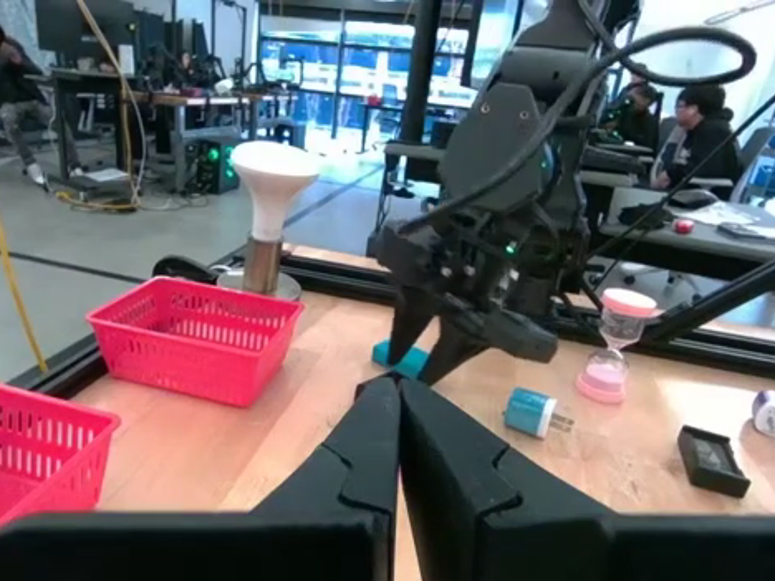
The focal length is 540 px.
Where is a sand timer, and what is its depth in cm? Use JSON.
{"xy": [630, 307], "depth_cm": 46.3}
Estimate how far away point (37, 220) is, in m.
3.505
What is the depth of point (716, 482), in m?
0.387
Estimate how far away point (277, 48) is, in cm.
409.4
